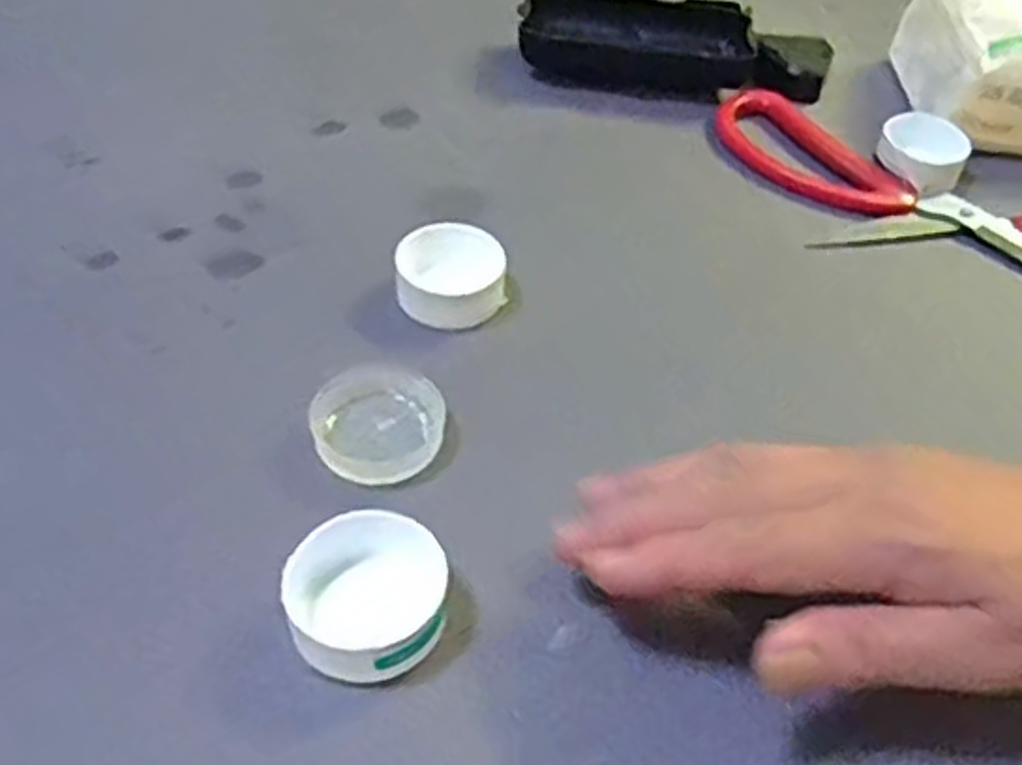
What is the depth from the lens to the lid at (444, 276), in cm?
37.8
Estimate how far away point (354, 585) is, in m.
0.268
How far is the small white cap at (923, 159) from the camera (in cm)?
45.7
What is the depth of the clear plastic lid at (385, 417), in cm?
33.3
